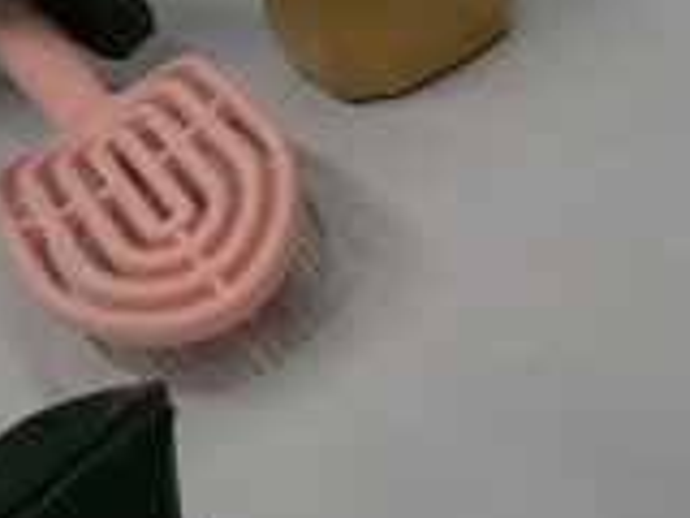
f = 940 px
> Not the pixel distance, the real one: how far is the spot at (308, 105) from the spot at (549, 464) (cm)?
17.9 cm.
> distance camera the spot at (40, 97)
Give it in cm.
33.8 cm.
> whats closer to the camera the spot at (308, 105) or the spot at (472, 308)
The spot at (472, 308).
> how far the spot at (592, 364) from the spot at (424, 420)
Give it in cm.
4.1 cm.
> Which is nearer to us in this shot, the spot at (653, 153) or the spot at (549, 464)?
The spot at (549, 464).
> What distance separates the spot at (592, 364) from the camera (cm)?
21.0 cm.
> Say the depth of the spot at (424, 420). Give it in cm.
21.4 cm.
